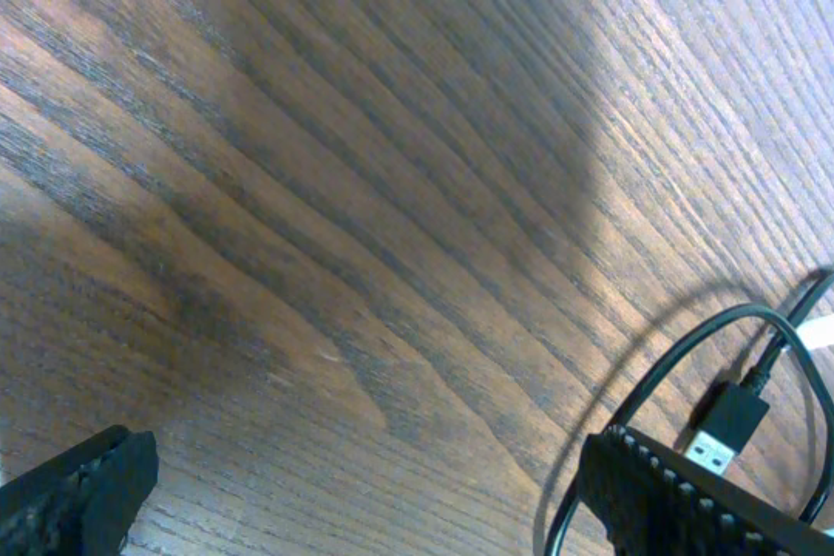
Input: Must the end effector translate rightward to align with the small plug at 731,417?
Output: yes
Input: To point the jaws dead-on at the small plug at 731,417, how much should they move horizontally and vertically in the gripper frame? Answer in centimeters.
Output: right by 12.7, down by 4.9
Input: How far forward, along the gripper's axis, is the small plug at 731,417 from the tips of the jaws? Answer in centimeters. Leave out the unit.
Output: 6.5
